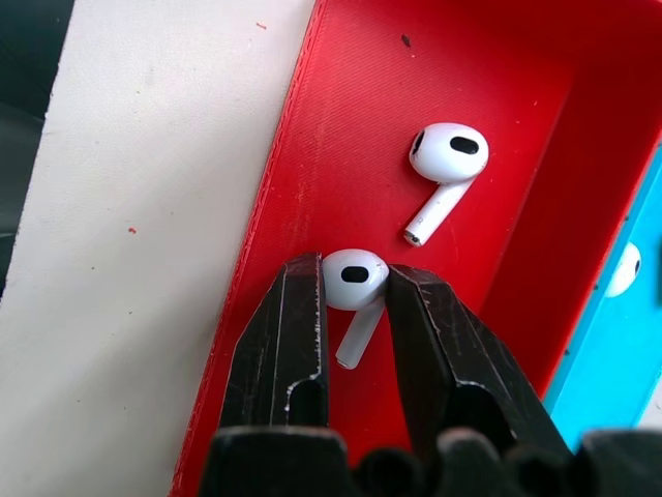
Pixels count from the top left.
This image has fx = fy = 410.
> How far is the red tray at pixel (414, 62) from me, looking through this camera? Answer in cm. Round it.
approx. 10 cm
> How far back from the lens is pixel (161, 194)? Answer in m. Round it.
approx. 0.10 m
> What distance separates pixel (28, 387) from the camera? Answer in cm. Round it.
approx. 10 cm
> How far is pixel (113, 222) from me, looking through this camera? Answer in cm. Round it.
approx. 9 cm
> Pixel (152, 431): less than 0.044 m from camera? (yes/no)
no
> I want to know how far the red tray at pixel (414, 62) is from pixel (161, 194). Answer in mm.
approx. 69 mm
